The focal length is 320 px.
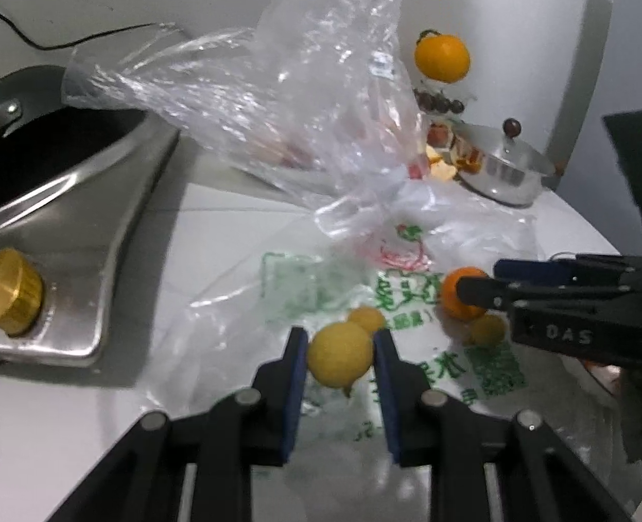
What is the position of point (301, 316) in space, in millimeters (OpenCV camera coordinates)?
(-13, 37, 208)

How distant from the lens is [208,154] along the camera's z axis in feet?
1.308

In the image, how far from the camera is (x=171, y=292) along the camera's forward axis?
217 millimetres

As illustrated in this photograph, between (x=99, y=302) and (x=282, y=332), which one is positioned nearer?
(x=99, y=302)

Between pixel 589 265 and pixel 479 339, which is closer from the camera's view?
pixel 589 265

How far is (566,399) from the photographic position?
0.543 ft

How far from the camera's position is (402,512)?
0.119 metres

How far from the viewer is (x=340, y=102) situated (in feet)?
0.843

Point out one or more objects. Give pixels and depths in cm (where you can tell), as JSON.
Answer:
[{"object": "printed plastic bag", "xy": [408, 282], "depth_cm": 24.7}, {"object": "yellow lemon", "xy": [339, 354], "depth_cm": 10.6}, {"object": "black pan", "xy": [32, 173]}]

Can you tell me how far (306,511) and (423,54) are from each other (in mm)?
572

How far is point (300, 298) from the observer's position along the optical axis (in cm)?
21.2

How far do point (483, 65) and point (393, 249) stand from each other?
0.605 meters

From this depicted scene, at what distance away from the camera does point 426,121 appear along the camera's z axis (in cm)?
44.7

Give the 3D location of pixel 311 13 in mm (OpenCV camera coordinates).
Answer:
(-10, -190, 188)

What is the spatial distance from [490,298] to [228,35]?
0.389m

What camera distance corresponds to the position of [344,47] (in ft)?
0.746

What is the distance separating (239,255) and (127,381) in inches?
5.30

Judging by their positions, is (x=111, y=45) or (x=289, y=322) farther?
(x=111, y=45)
